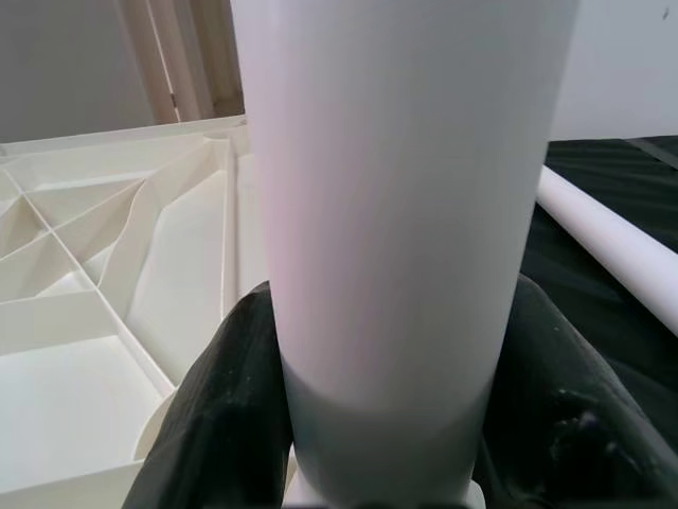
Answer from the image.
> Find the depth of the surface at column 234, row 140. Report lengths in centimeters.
35.7 centimeters
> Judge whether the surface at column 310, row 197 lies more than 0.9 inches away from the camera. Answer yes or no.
yes
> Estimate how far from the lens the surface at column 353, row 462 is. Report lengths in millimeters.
65 millimeters
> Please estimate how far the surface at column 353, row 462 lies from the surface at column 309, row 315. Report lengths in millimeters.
26 millimeters
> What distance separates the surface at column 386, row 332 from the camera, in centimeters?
5.4 centimeters
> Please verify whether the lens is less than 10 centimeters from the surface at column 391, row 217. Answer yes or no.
yes
